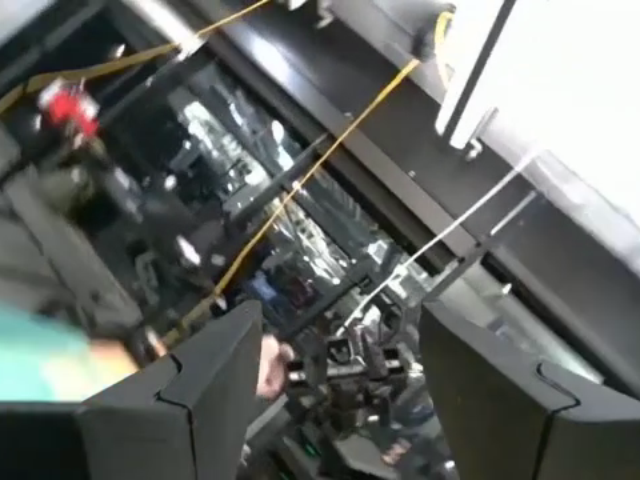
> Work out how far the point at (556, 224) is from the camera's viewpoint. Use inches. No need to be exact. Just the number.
142
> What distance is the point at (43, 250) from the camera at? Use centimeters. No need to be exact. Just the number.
298
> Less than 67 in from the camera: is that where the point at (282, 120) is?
No.
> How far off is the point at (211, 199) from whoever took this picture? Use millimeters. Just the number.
3829
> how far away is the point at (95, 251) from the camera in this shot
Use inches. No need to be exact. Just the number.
141
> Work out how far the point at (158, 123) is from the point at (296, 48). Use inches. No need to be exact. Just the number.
57
